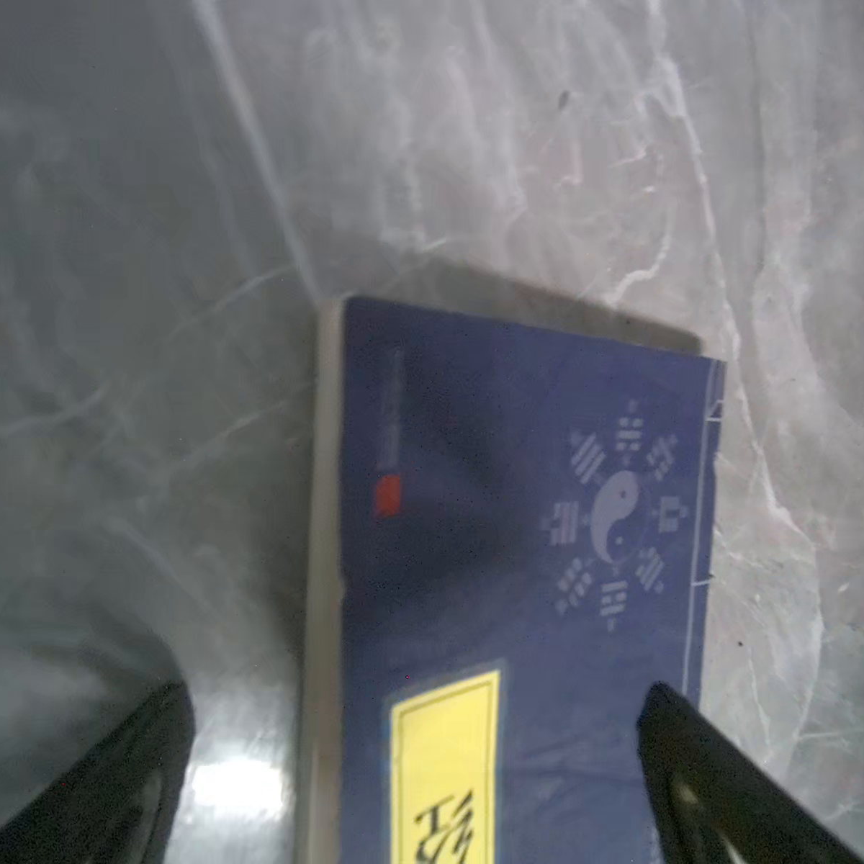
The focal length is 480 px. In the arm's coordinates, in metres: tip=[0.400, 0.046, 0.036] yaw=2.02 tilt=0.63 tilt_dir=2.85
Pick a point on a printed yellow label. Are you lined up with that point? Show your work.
Printed yellow label: at (443, 790)
Where the gripper would land if lowered straight down: (399, 699)
Offset right in the image ≈ 0.012 m
Offset up in the image ≈ -0.022 m
Image right, in the arm's axes = (cos(yaw), sin(yaw)) = (cos(2.02), sin(2.02)) = (-0.434, 0.901)
Image up, in the arm's axes = (-sin(yaw), cos(yaw)) = (-0.901, -0.434)
Move = offset right * image right + offset up * image up = 0.012 * (-0.434, 0.901) + (-0.022) * (-0.901, -0.434) = (0.015, 0.020) m
Goal = tip + move = (0.400, 0.046) + (0.015, 0.020) = (0.415, 0.066) m
Length of the move = sqrt(0.015^2 + 0.020^2) = 0.025 m
Lined up (within 0.02 m)? 0.025 >= 0.02, so no
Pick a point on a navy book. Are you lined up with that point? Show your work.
Navy book: at (515, 493)
Where the gripper would land if lowered straight down: (399, 699)
Offset right in the image ≈ 0.031 m
Offset up in the image ≈ 0.038 m
Image right, in the arm's axes = (cos(yaw), sin(yaw)) = (cos(2.02), sin(2.02)) = (-0.434, 0.901)
Image up, in the arm's axes = (-sin(yaw), cos(yaw)) = (-0.901, -0.434)
Move = offset right * image right + offset up * image up = 0.031 * (-0.434, 0.901) + 0.038 * (-0.901, -0.434) = (-0.048, 0.011) m
Goal = tip + move = (0.400, 0.046) + (-0.048, 0.011) = (0.352, 0.057) m
Length of the move = sqrt((-0.048)^2 + 0.011^2) = 0.049 m
Lined up (within 0.02 m)? 0.049 >= 0.02, so no
